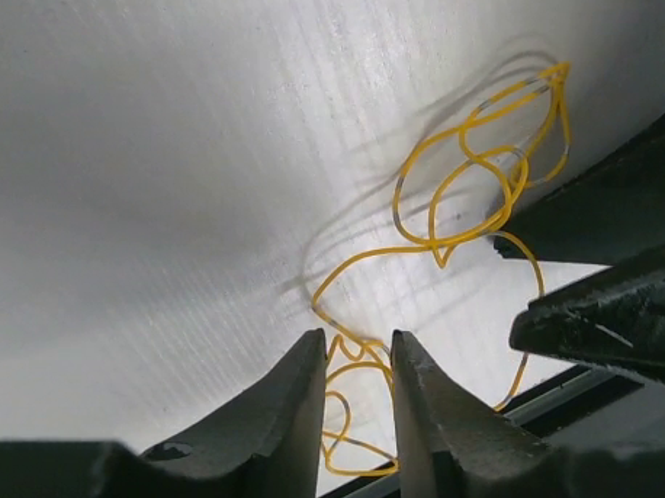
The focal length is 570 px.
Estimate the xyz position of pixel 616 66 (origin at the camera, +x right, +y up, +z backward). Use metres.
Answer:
(0.082, 0.053, -0.162)

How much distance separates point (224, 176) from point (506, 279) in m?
0.105

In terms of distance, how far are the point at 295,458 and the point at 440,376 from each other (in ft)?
0.101

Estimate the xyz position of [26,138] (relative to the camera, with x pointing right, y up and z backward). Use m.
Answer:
(-0.065, 0.024, -0.126)

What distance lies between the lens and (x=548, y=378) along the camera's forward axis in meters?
0.236

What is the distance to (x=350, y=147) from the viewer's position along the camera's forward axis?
15.1 cm

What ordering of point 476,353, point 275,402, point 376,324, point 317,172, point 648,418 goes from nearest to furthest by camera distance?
point 275,402 → point 317,172 → point 376,324 → point 476,353 → point 648,418

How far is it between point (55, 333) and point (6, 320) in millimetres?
12

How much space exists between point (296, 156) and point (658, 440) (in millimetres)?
265

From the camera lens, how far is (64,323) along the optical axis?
0.152 metres

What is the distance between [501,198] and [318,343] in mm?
77

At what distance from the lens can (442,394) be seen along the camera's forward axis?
97 millimetres

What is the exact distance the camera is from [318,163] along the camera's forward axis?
0.494 feet

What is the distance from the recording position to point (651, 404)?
10.57 inches

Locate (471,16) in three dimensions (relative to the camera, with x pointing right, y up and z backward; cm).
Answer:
(3.4, 5.7, -14.2)

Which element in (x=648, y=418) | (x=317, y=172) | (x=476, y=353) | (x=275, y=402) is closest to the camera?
(x=275, y=402)

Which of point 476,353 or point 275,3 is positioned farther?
point 476,353

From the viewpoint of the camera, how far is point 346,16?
0.436 ft

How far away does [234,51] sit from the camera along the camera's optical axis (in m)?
0.130

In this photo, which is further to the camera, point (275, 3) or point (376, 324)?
point (376, 324)

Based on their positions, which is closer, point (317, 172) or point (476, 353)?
point (317, 172)

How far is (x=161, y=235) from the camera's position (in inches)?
5.82
